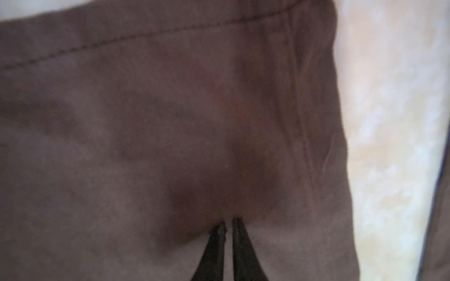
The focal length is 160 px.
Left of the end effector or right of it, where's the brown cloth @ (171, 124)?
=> Left.
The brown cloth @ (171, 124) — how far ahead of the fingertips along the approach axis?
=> Approx. 0.008 m.
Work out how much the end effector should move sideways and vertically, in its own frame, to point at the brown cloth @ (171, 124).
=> Left by 0.027 m / up by 0.060 m.
